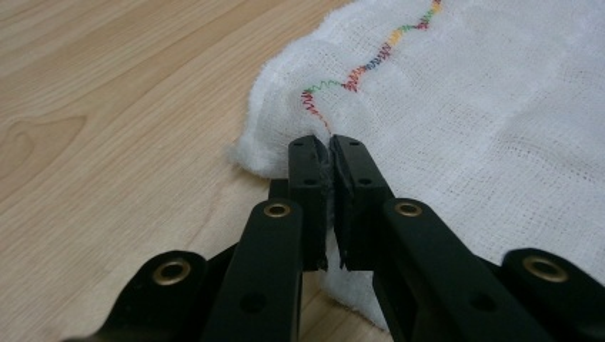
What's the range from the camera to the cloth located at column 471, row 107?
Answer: 5.2 inches
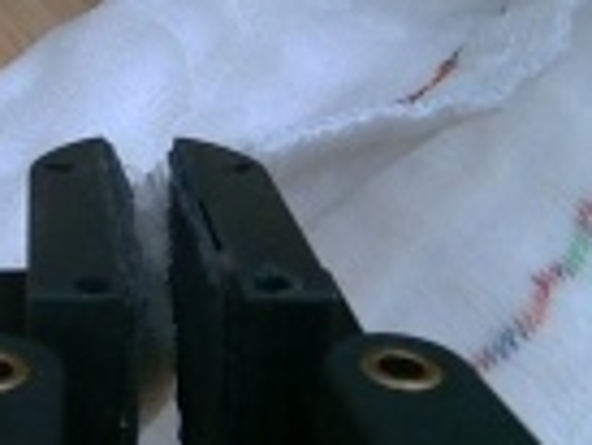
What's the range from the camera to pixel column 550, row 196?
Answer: 9.6 inches
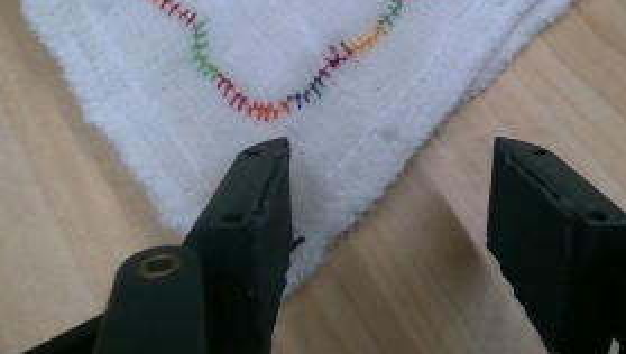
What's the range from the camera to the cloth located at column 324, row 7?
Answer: 5.0 inches
